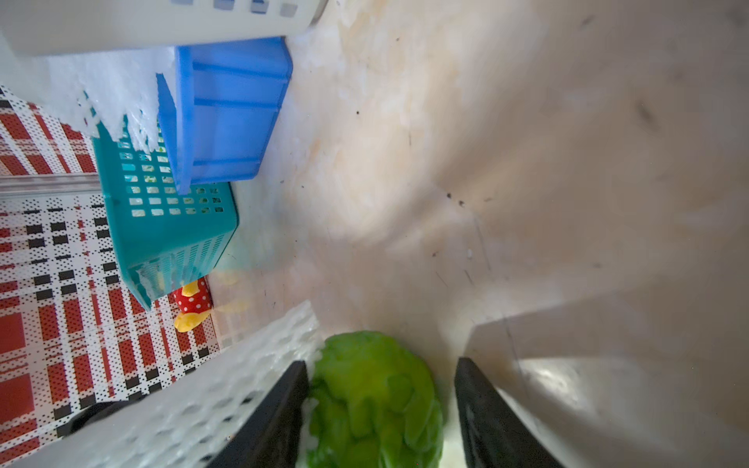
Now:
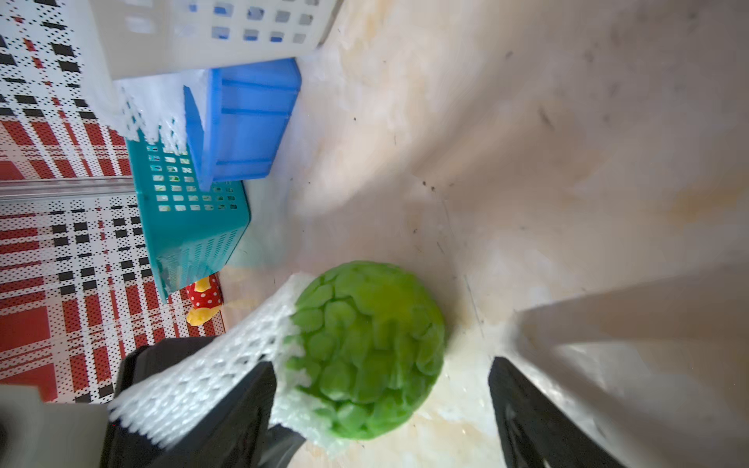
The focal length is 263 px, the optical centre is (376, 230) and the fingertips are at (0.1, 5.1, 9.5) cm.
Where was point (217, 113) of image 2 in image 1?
[189, 104]
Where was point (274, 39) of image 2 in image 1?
[257, 10]
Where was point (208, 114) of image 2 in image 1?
[179, 105]
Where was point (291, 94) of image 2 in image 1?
[280, 83]
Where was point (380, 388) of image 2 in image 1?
out of view
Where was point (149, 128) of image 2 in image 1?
[110, 122]
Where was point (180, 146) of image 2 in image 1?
[150, 143]
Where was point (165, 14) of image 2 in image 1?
out of view
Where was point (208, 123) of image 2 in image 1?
[180, 117]
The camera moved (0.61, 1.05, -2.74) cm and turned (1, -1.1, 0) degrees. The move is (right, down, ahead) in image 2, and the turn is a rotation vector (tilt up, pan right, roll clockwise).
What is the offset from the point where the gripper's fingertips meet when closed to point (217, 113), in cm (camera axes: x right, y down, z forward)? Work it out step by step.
Match in image 1: (189, 104)
Lens distortion: small
Corrected for the turn = (189, 104) rotated by (-1, 1.1, 0) degrees = (198, 111)
Shift in x = 198 - 217 = -19 px
Pixels from centre = 198 - 376 = -178 px
Depth = (focal length * move right - pixels from centre * move ahead) / shift = (263 * 0.61 - (-178) * (-2.74)) / (-19) = (160.43 - 487.72) / (-19) = -327.29 / (-19) = 17.2 cm
Right of the camera ~ -10.5 cm
Down from the camera ~ -7.2 cm
Offset = (right, down, depth) - fingertips = (-10.5, -7.2, 17.2) - (0.1, 5.1, 9.5) = (-10.6, -12.3, 7.7) cm
Between the fingers? no
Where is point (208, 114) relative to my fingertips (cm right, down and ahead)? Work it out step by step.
Match in image 1: (179, 105)
Lens distortion: small
Corrected for the turn = (179, 105) rotated by (-1, 1.1, 0) degrees = (188, 112)
Shift in x = 188 - 208 = -20 px
Pixels from centre = 188 - 376 = -188 px
Depth = (focal length * move right - pixels from centre * move ahead) / shift = (263 * 0.61 - (-188) * (-2.74)) / (-20) = (160.43 - 515.12) / (-20) = -354.69 / (-20) = 17.7 cm
Right of the camera ~ -11.4 cm
Down from the camera ~ -7.4 cm
Offset = (right, down, depth) - fingertips = (-11.4, -7.4, 17.7) - (0.1, 5.1, 9.5) = (-11.5, -12.5, 8.2) cm
Between the fingers? no
